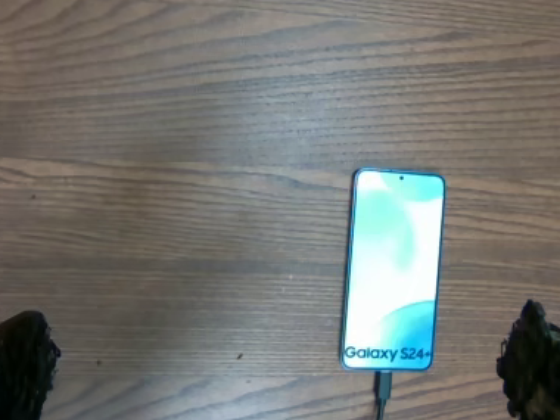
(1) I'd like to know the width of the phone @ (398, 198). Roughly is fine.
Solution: 0.07m
